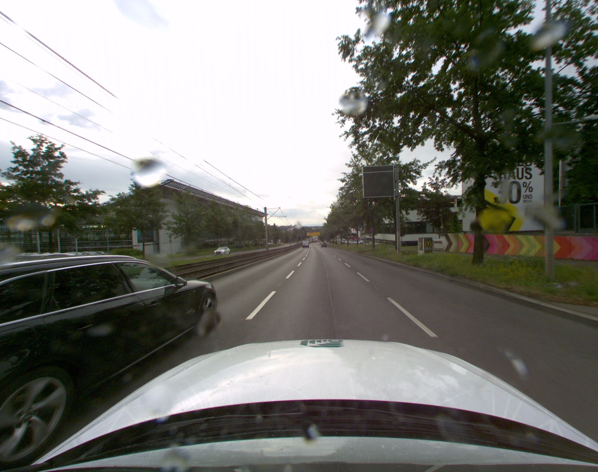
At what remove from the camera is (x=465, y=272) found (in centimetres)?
931

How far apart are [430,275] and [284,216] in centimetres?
3314

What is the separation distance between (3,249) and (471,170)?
8948 cm

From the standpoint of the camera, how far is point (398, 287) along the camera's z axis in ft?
27.2

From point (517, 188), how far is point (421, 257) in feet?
36.1

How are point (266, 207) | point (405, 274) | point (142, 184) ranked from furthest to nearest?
1. point (266, 207)
2. point (142, 184)
3. point (405, 274)

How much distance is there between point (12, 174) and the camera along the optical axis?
24.2m

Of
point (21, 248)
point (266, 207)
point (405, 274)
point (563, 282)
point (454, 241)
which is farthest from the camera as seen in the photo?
point (21, 248)

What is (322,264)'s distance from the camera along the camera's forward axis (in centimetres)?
1750

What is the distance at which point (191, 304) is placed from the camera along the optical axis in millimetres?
4201

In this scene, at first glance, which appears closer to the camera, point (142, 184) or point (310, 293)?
point (310, 293)

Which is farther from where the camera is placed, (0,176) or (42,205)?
(42,205)

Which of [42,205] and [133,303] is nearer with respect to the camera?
[133,303]

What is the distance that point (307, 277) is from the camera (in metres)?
11.4

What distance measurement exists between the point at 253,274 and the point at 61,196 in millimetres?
23558

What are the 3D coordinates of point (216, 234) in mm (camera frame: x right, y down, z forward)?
(-21546, -333, 71371)

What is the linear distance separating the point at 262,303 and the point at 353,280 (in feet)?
14.6

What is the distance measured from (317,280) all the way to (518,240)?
1354 centimetres

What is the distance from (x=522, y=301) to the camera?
19.5 feet

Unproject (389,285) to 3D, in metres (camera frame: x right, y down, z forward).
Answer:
(3.12, 1.68, 8.73)

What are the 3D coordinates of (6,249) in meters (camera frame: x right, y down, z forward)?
(-64.60, 3.02, 63.42)

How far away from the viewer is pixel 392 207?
22403mm

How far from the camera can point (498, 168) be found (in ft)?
30.5
